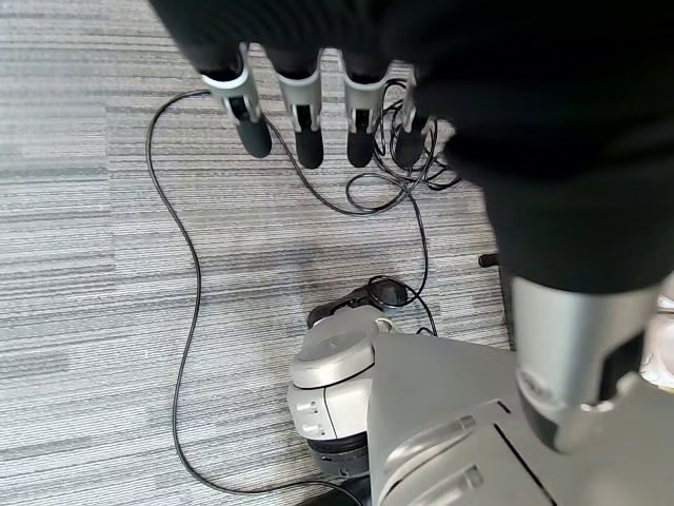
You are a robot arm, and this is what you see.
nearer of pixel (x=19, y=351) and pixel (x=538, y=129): pixel (x=538, y=129)
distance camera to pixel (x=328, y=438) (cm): 29.9
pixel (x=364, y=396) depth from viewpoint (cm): 28.1
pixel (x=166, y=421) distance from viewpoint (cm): 59.8
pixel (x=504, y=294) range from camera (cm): 76.2
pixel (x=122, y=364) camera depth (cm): 59.3
